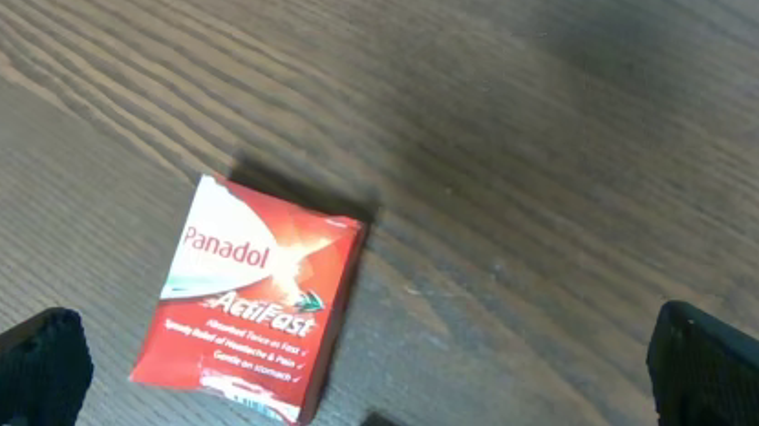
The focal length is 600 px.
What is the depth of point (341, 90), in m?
0.294
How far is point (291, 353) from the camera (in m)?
0.224
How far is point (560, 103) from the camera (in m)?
0.284
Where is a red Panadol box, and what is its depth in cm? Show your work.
Position in the image: (242, 335)
Edges: (222, 394), (281, 200)
Size in pixels = √((281 − 222)² + (394 − 200)²) = 203 px
True size ≈ 7.7 cm
Distance = focal length × true size / size in pixels = 600 × 7.7 / 203 = 22.8 cm
